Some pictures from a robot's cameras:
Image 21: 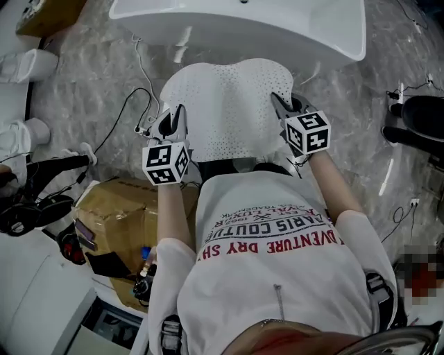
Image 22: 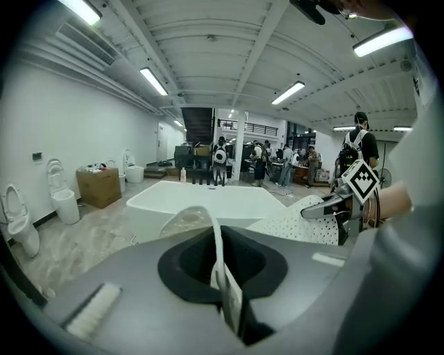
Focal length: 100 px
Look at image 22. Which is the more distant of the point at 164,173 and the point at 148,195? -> The point at 164,173
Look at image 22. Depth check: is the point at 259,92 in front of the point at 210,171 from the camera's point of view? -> Yep
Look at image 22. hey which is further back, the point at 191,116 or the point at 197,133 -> The point at 197,133
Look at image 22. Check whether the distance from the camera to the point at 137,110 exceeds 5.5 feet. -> Yep
